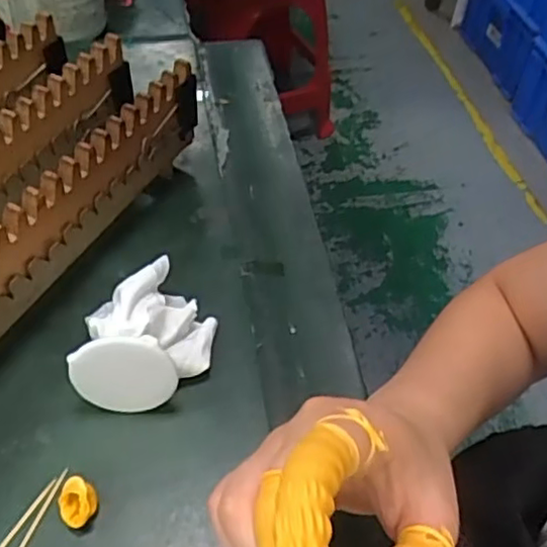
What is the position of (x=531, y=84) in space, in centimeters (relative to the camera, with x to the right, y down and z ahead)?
(70.0, -51.3, 176.1)

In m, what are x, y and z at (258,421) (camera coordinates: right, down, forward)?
(-0.008, 0.080, 0.360)

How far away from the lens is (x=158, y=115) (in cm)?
41.5

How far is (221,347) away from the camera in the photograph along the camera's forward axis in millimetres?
383

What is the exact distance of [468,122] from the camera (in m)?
1.796

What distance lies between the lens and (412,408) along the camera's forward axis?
1.048 ft

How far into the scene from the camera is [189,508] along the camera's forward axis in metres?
0.320

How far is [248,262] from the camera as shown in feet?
1.430

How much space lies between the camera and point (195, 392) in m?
0.360

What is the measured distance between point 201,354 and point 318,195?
122.7cm

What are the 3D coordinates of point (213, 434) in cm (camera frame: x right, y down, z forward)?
(-3.1, 8.4, 34.9)

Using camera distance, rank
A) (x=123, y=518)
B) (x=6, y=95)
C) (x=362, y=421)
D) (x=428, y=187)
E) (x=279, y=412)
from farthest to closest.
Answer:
(x=428, y=187)
(x=6, y=95)
(x=279, y=412)
(x=123, y=518)
(x=362, y=421)

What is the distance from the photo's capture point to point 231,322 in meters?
0.395

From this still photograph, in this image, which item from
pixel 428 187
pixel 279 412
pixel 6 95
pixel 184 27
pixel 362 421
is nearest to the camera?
pixel 362 421

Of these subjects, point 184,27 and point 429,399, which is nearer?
point 429,399

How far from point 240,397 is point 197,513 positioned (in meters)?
0.068

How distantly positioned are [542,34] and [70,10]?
141.0 centimetres

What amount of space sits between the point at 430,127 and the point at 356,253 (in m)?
0.533

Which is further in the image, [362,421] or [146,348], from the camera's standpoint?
[146,348]

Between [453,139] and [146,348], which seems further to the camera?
[453,139]

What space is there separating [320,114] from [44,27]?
1.324 m

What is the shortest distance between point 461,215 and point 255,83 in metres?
1.096

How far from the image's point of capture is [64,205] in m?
0.364
